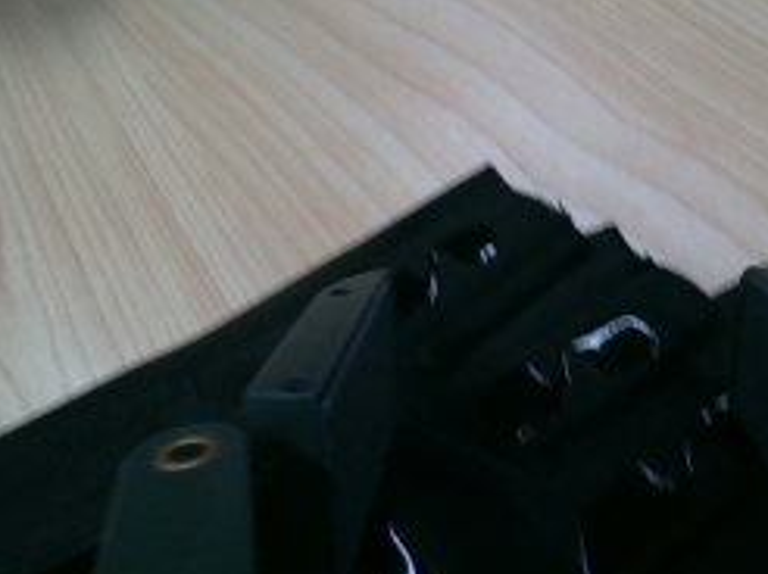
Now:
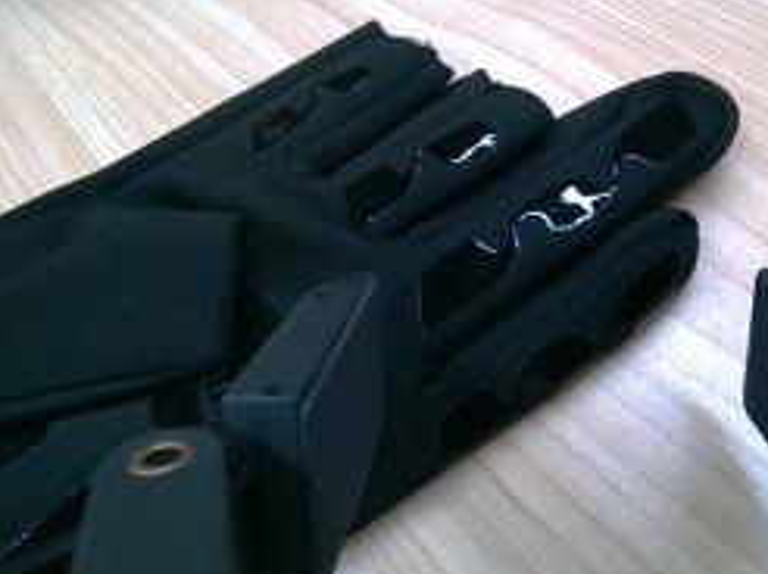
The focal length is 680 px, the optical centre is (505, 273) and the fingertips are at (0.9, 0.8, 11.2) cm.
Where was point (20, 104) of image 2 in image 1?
[137, 211]
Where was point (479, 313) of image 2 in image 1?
[649, 567]
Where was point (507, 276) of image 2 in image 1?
[682, 520]
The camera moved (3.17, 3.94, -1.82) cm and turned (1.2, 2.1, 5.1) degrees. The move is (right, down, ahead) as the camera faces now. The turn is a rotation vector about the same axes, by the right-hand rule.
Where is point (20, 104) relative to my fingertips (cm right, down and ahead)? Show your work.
In image 1: (137, 211)
Lens distortion: small
With the camera's turn undone = (137, 211) rotated by (-1.2, -2.1, -5.1) degrees = (101, 259)
Shift in y = 259 - 104 = 155 px
Pixels from centre = 259 - 273 = -14 px
Depth = (focal length * move down - pixels from centre * move ahead) / shift = (680 * 3.94 - (-14) * (-1.82)) / 155 = (2679.2 - 25.48) / 155 = 2653.72 / 155 = 17.1 cm
Right of the camera ≈ -12.4 cm
Down from the camera ≈ -4.3 cm
From the fingertips = (right, down, depth) - fingertips = (-12.4, -4.3, 17.1) - (0.9, 0.8, 11.2) = (-13.3, -5.1, 5.9) cm
Would the fingertips close on that exact spot? no
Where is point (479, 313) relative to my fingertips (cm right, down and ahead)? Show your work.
In image 1: (649, 567)
Lens distortion: small
With the camera's turn undone = (649, 567) rotated by (-1.2, -2.1, -5.1) degrees = (651, 569)
Shift in y = 569 - 313 = 256 px
Pixels from centre = 569 - 273 = 296 px
Depth = (focal length * move down - pixels from centre * move ahead) / shift = (680 * 3.94 - 296 * (-1.82)) / 256 = (2679.2 - (-538.72)) / 256 = 3217.92 / 256 = 12.6 cm
Right of the camera = (x - centre x) * depth / focal length = (479 - 505) * 12.6 / 680 = -0.5 cm
Down from the camera = (y - centre y) * depth / focal length = (313 - 273) * 12.6 / 680 = 0.7 cm
From the fingertips = (right, down, depth) - fingertips = (-0.5, 0.7, 12.6) - (0.9, 0.8, 11.2) = (-1.4, -0.1, 1.4) cm
Would the fingertips close on that exact spot? maybe
